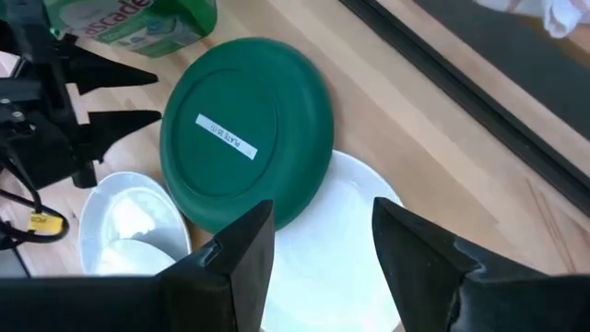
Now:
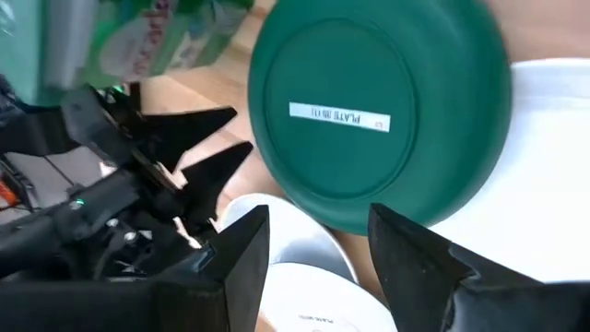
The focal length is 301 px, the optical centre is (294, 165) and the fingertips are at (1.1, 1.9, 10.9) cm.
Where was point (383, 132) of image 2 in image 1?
[249, 158]
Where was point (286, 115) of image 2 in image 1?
[192, 121]
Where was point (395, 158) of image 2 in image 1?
[250, 178]
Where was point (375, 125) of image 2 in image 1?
[246, 152]
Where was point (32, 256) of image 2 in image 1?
out of view
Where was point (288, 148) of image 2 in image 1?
[182, 146]
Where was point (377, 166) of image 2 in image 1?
[237, 180]
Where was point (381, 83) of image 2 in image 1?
[260, 127]
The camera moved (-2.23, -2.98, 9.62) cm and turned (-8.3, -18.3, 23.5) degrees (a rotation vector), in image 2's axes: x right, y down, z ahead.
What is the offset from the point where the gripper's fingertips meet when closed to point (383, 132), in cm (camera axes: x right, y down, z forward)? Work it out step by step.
Match in image 1: (249, 158)
Lens distortion: small
Corrected for the turn = (249, 158) rotated by (8.3, 18.3, -23.5) degrees = (335, 114)
Parallax in x = 335 - 383 = -48 px
Pixels from centre = 335 - 294 = 41 px
Depth = (focal length * move right - pixels from centre * move ahead) / parallax = (301 * (-2.23) - 41 * 9.62) / (-48) = (-671.23 - 394.42) / (-48) = -1065.65 / (-48) = 22.2 cm
Right of the camera = (x - centre x) * depth / focal length = (383 - 294) * 22.2 / 301 = 6.6 cm
Down from the camera = (y - centre y) * depth / focal length = (132 - 165) * 22.2 / 301 = -2.4 cm
Offset = (right, down, depth) - fingertips = (6.6, -2.4, 22.2) - (1.1, 1.9, 10.9) = (5.5, -4.3, 11.3) cm
Between the fingers? no
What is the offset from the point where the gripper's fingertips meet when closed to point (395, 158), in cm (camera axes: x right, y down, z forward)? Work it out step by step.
Match in image 1: (250, 178)
Lens distortion: small
Corrected for the turn = (250, 178) rotated by (8.3, 18.3, -23.5) degrees = (344, 132)
Parallax in x = 344 - 395 = -51 px
Pixels from centre = 344 - 294 = 50 px
Depth = (focal length * move right - pixels from centre * move ahead) / parallax = (301 * (-2.23) - 50 * 9.62) / (-51) = (-671.23 - 481) / (-51) = -1152.23 / (-51) = 22.6 cm
Right of the camera = (x - centre x) * depth / focal length = (395 - 294) * 22.6 / 301 = 7.6 cm
Down from the camera = (y - centre y) * depth / focal length = (158 - 165) * 22.6 / 301 = -0.5 cm
Offset = (right, down, depth) - fingertips = (7.6, -0.5, 22.6) - (1.1, 1.9, 10.9) = (6.5, -2.4, 11.7) cm
Between the fingers? no
